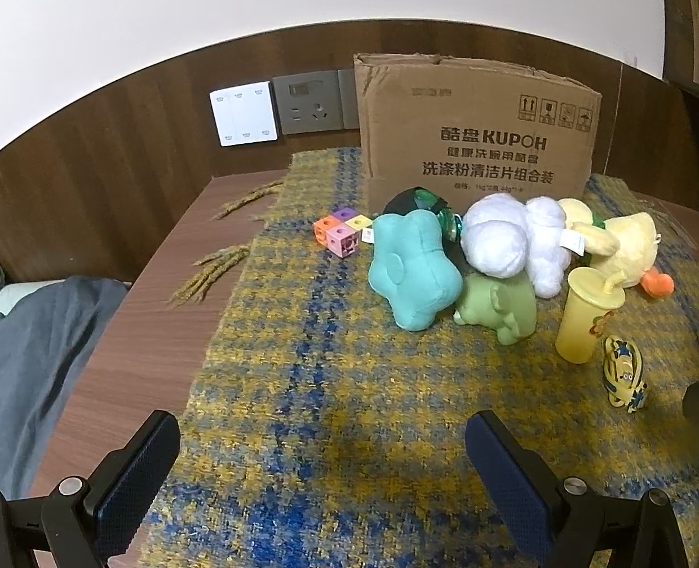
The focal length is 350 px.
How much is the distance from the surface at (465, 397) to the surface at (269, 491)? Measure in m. 0.125 m.
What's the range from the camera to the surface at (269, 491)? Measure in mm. 156 mm.
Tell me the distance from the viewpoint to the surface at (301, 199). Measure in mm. 387 mm.
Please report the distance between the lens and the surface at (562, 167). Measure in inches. 11.2 in.
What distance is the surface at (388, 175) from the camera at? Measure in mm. 309 mm.
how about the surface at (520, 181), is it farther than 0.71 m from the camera No.
